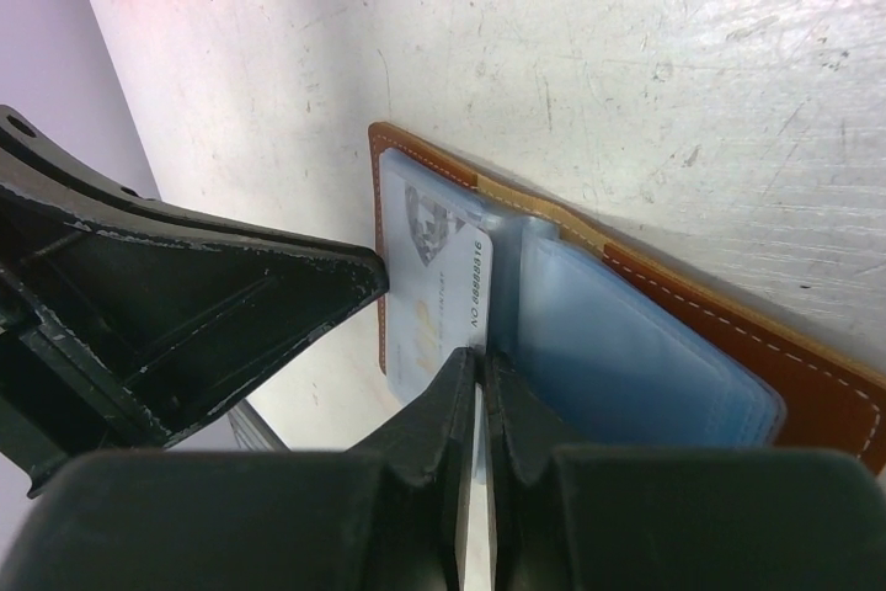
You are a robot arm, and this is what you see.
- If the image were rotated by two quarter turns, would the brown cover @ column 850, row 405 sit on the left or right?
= left
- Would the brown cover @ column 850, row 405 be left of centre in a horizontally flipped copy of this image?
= yes
